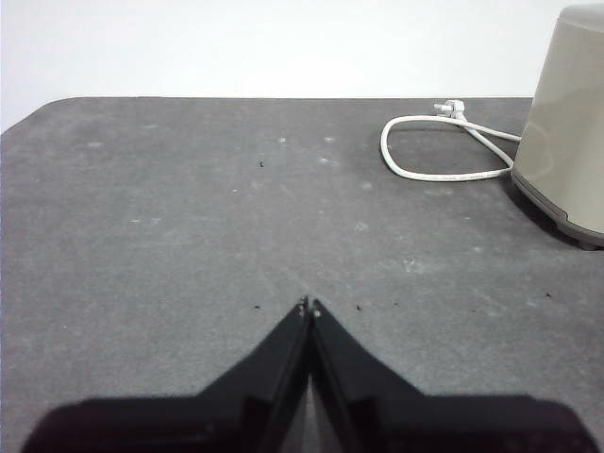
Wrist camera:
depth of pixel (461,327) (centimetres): 29.5
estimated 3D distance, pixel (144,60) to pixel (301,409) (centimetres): 71.8
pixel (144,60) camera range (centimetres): 69.9
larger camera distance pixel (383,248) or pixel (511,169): pixel (511,169)
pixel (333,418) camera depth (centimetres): 8.6
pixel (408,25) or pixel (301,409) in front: pixel (301,409)
